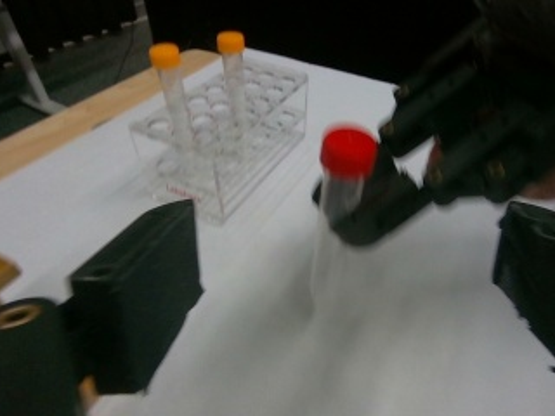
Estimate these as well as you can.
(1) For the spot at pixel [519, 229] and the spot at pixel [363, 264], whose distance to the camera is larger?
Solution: The spot at pixel [363, 264]
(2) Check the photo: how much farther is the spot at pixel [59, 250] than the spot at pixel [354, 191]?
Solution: 15.7 cm
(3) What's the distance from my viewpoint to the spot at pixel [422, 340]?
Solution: 24.0 cm
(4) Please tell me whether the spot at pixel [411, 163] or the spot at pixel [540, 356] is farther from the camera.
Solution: The spot at pixel [411, 163]
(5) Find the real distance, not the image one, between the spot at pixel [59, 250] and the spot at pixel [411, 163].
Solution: 32.5 cm
